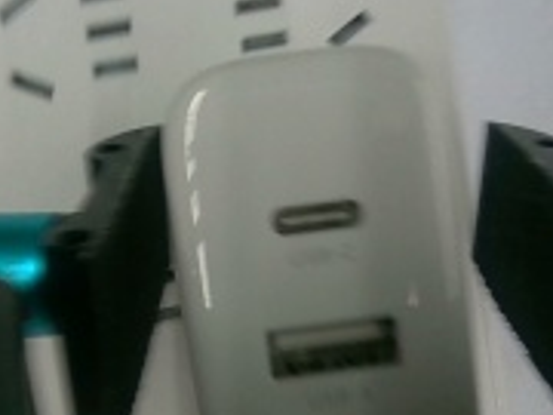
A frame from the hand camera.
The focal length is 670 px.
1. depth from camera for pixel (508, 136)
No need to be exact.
about 10 cm
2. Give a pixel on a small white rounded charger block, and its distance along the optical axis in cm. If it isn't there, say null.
(321, 293), 8 cm
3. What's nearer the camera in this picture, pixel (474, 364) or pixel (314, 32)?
pixel (474, 364)
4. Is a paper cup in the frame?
no
